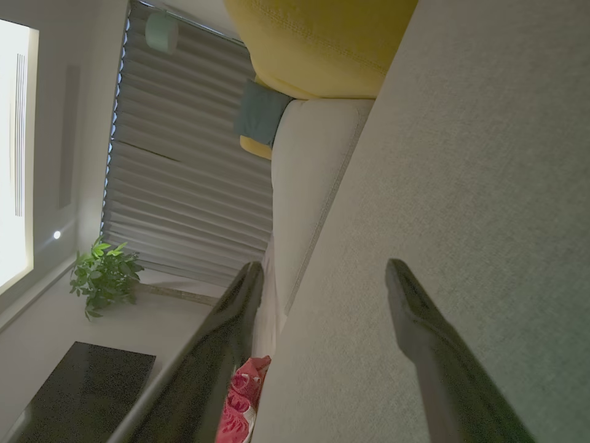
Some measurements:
<question>Depth to the spot at pixel (251, 117), please.</question>
<answer>2.77 m</answer>
<question>Please report the distance between the lens and the spot at pixel (117, 77).</question>
<answer>3.46 m</answer>
<question>Depth estimate for the spot at pixel (334, 369), please.</question>
<answer>0.26 m</answer>
<question>Let me know the depth of the spot at pixel (521, 85).</question>
<answer>0.16 m</answer>
<question>Give the depth of the spot at pixel (176, 290) relative to the camera.</question>
<answer>3.72 m</answer>
<question>Which of these two is further from the camera: the spot at pixel (64, 154), the spot at pixel (49, 23)?</question>
<answer>the spot at pixel (64, 154)</answer>
<question>Estimate how far the spot at pixel (117, 77) lies from the spot at pixel (334, 369) in the physical scene.</question>
<answer>4.09 m</answer>
